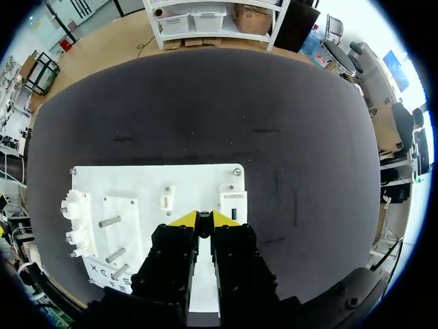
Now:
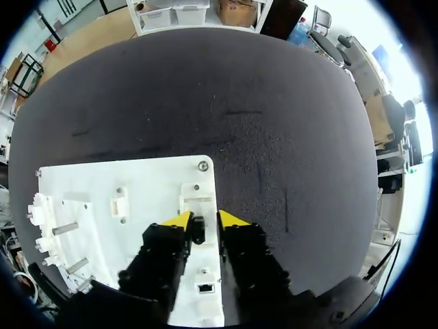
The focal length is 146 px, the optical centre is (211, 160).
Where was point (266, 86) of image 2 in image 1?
[284, 107]
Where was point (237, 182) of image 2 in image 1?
[259, 185]
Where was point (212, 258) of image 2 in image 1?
hidden
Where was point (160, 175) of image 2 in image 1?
[202, 178]
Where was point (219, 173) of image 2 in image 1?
[247, 177]
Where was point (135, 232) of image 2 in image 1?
hidden
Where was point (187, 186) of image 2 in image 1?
[224, 186]
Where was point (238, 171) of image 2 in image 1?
[261, 177]
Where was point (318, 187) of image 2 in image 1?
[323, 192]
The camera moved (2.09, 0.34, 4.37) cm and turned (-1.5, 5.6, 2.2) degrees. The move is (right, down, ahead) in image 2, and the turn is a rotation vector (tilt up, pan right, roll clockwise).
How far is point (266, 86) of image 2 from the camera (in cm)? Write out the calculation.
Same point in image 1: (284, 107)
Lens distortion: too large to triangulate
Depth by eye: about 16.2 cm
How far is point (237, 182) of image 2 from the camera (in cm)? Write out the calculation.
Same point in image 1: (259, 185)
Lens distortion: small
Corrected for the turn = (259, 185) rotated by (1.5, -5.6, -2.2) degrees = (244, 179)
Shift in x = 244 - 237 = 7 px, too small to triangulate
Depth by eye: about 14.2 cm
